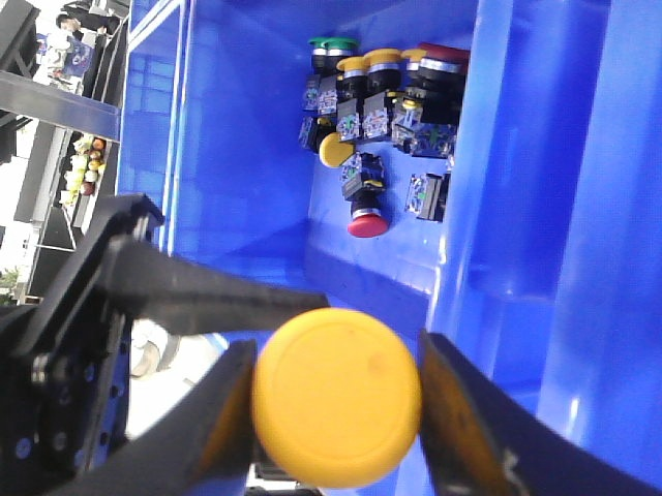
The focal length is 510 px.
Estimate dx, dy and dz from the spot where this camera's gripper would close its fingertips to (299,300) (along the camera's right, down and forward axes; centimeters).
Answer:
(-1.3, -0.8, 7.0)

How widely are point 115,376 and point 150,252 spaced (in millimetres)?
49

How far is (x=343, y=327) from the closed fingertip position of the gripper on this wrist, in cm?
1.6

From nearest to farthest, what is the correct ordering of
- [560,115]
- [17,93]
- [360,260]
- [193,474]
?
[193,474]
[560,115]
[360,260]
[17,93]

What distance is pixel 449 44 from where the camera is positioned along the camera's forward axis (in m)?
0.41

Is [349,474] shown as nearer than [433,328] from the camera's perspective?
Yes

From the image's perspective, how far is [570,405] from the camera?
0.475 feet

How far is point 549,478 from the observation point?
6.3 centimetres

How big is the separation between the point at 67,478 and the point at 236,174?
0.43 meters

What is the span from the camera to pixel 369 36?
50.9 cm

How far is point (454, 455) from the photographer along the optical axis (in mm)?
88

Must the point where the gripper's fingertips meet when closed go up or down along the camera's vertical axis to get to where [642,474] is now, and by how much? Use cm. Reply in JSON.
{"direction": "down", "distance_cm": 4.0}

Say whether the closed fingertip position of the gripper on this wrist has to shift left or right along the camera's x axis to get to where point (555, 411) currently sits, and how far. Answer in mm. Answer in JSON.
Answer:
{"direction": "right", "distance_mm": 63}

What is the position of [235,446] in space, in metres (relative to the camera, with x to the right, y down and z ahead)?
(-0.017, 0.038, 0.092)

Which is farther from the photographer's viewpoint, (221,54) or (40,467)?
(221,54)

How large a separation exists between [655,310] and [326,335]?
0.328 ft

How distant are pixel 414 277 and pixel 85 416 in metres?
0.31

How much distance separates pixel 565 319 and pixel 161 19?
66.1cm

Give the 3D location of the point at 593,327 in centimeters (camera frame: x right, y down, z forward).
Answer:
(7.3, 2.5, 14.2)

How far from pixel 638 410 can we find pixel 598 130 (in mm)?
82

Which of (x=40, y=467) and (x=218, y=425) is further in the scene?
(x=40, y=467)

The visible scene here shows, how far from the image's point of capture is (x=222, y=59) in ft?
1.80

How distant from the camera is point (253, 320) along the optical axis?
0.19 m

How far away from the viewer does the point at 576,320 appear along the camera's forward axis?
146mm

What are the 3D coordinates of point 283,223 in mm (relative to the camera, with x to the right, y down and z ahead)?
(-52, -15, 605)

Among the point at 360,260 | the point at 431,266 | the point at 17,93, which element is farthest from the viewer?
the point at 17,93

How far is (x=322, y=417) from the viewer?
9.6 centimetres
